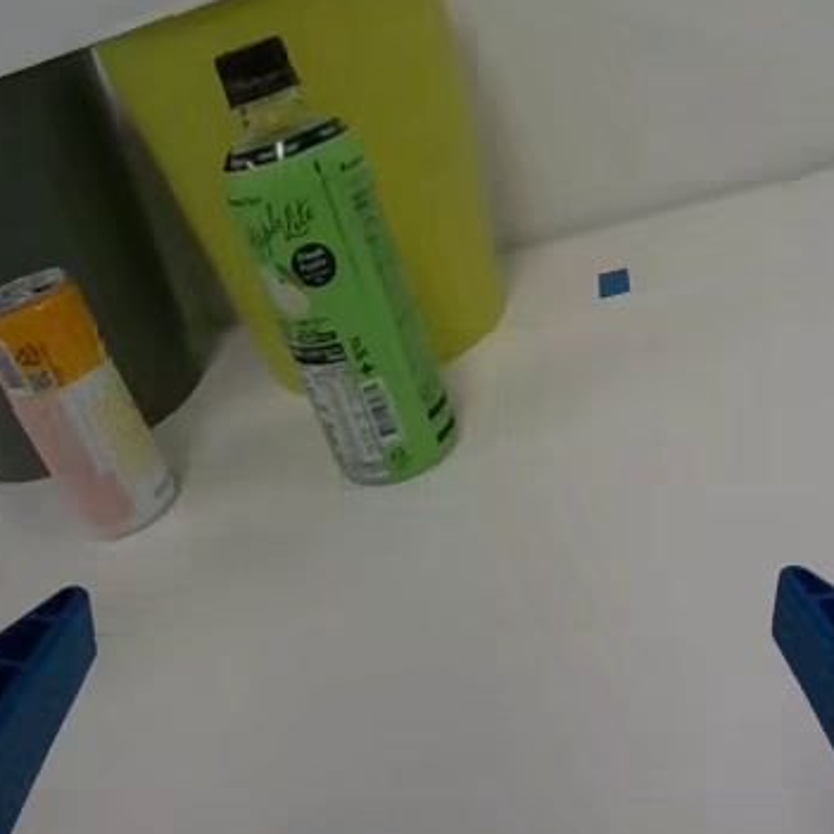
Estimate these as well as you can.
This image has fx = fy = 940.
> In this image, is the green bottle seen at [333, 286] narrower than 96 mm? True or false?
true
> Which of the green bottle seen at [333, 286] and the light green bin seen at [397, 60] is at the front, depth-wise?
green bottle
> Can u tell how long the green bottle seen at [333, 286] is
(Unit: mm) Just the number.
203
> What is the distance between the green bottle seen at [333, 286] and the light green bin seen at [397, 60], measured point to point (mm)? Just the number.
145
